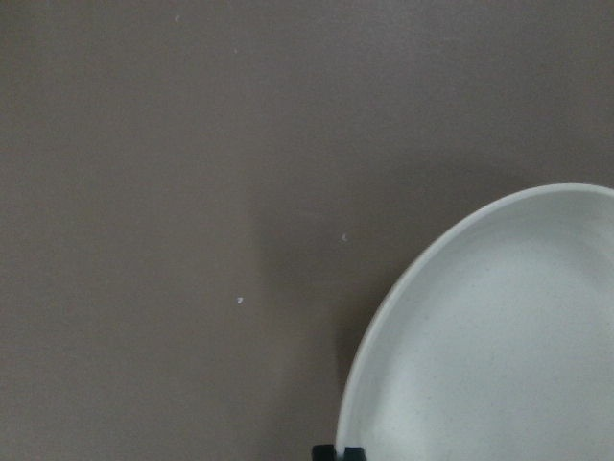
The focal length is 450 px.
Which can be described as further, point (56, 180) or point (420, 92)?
point (420, 92)

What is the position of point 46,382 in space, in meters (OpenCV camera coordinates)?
(-0.093, 0.053, 0.159)

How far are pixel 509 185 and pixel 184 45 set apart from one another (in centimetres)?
15.3

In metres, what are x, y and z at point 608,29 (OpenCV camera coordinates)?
(0.150, -0.101, 0.220)

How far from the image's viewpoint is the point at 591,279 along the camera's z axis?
0.201m

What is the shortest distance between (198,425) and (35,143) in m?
0.120

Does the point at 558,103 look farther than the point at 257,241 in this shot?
Yes

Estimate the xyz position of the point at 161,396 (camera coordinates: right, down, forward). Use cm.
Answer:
(-5.5, 6.2, 16.9)

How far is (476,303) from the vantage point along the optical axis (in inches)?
7.52

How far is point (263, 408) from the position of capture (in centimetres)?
17.8

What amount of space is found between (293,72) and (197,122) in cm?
4.4

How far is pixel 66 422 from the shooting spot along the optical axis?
0.527ft

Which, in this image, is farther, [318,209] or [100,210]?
[318,209]

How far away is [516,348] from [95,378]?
0.174 meters

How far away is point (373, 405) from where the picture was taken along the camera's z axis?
18.1 centimetres

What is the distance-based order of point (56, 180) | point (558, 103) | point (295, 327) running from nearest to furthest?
point (56, 180)
point (295, 327)
point (558, 103)

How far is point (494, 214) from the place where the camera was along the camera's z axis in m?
0.182

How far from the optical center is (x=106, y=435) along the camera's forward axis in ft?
0.538

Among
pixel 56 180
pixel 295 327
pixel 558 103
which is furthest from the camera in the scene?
pixel 558 103

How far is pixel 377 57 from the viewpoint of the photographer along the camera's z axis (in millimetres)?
189

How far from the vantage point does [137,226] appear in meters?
0.166

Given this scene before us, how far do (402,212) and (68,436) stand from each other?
0.155 m

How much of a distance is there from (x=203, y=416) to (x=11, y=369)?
0.070 meters
